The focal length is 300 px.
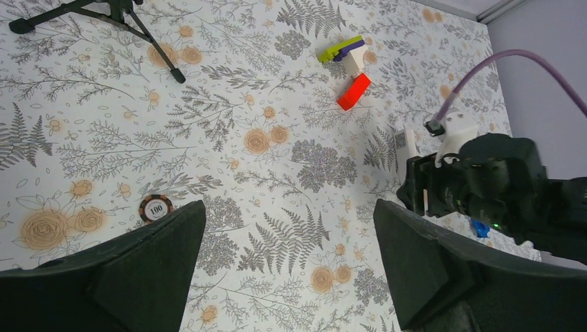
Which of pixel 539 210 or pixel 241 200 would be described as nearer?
pixel 539 210

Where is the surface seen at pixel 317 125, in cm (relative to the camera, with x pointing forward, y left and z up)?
(51.6, -3.9, 7.6)

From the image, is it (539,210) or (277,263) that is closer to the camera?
(539,210)

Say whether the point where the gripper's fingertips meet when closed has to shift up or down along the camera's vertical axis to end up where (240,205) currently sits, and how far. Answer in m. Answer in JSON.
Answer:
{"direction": "down", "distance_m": 0.033}

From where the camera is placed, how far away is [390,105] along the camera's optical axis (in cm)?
60.6

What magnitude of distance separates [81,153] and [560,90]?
992mm

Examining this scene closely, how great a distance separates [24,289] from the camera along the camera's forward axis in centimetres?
4.9

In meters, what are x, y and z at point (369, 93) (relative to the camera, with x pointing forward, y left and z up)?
(0.587, -0.148, 0.149)

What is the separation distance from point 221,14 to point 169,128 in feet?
0.701

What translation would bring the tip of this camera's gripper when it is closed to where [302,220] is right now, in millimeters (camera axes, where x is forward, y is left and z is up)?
(319, -14, -62)

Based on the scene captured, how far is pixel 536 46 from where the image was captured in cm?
76.2

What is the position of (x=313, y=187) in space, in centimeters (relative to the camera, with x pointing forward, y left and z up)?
(48.8, -3.0, -3.0)

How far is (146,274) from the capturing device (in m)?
0.090

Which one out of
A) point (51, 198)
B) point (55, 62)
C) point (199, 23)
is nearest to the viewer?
point (51, 198)

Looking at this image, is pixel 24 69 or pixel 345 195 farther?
pixel 345 195

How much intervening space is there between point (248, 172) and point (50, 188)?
236mm

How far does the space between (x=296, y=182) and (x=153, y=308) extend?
38.6 cm

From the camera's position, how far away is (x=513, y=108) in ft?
2.651

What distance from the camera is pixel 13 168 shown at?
326mm

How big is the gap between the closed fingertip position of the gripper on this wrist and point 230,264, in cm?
29.4

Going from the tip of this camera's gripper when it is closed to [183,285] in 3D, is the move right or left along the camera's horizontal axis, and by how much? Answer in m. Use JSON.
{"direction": "left", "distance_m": 0.043}

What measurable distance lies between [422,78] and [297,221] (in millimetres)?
452

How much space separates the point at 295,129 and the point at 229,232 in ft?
0.645

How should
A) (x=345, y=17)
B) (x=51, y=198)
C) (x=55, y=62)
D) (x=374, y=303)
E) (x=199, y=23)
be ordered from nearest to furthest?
(x=51, y=198) → (x=55, y=62) → (x=199, y=23) → (x=374, y=303) → (x=345, y=17)

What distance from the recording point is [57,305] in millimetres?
56

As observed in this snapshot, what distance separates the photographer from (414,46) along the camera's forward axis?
2.233 feet

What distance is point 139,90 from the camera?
399 mm
